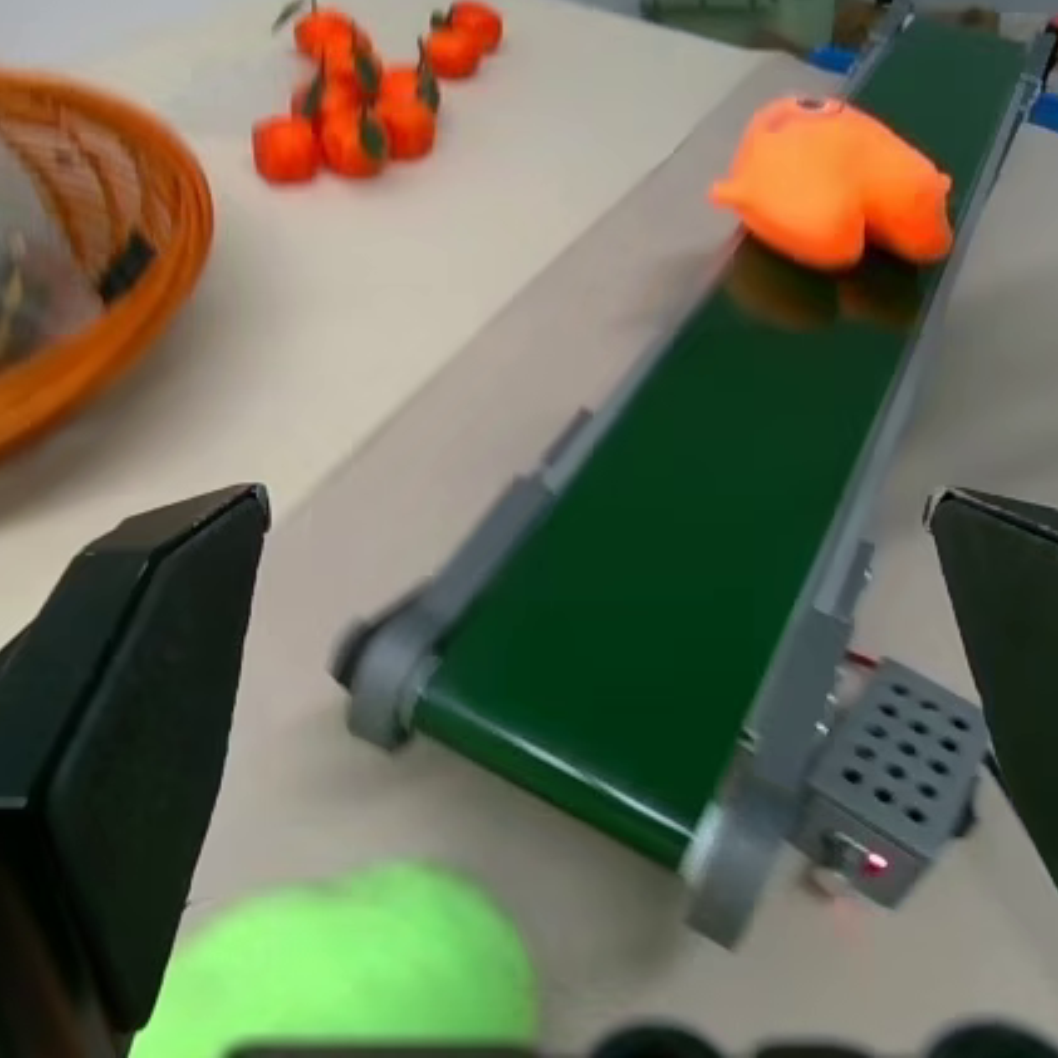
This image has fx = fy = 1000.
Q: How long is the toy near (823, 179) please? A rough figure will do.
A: Around 10 cm.
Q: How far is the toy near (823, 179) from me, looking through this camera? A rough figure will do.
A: Around 39 cm.
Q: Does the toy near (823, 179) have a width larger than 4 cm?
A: Yes.
